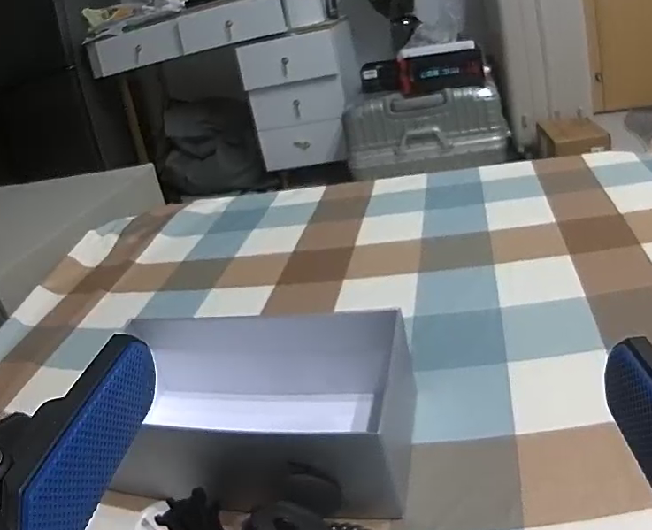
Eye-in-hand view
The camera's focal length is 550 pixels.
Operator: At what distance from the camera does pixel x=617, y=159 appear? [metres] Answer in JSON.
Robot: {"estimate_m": 0.560}
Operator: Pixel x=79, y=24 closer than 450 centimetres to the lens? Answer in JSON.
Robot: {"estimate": true}
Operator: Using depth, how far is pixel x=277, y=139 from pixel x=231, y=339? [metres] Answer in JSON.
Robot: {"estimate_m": 1.632}
